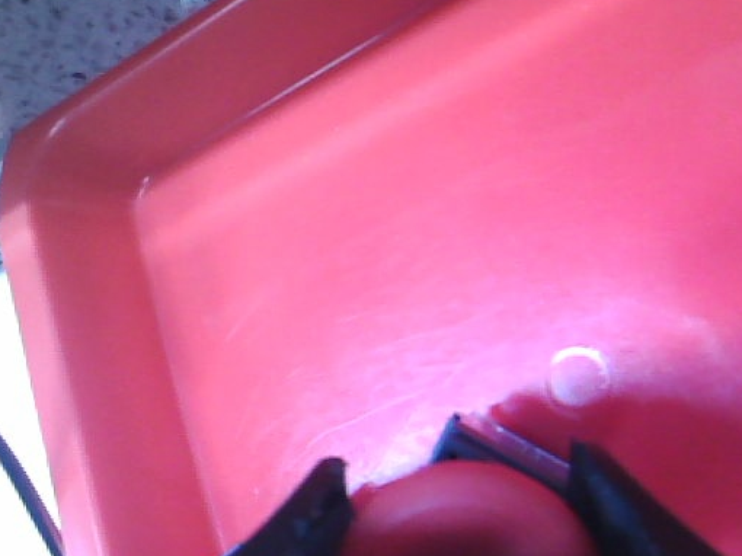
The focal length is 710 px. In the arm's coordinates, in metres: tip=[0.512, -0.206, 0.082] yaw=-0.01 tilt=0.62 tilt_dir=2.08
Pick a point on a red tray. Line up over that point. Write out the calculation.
Red tray: pixel (326, 226)
Going straight down, the gripper lands at: (470, 507)
Gap right in the picture ~ -0.060 m
Gap up in the picture ~ 0.069 m
Picture right, in the arm's axes = (cos(yaw), sin(yaw)) = (cos(-0.01), sin(-0.01)) = (1.000, -0.010)
Picture up, in the arm's axes = (-sin(yaw), cos(yaw)) = (0.010, 1.000)
Move = gap right * picture right + gap up * picture up = -0.060 * (1.000, -0.010) + 0.069 * (0.010, 1.000) = (-0.059, 0.070) m
New position = tip + move = (0.512, -0.206) + (-0.059, 0.070) = (0.453, -0.136) m
Length of the move = sqrt((-0.059)**2 + 0.070**2) = 0.092 m
Lined up to begin with (within 0.02 m)? 0.092 >= 0.02, so no
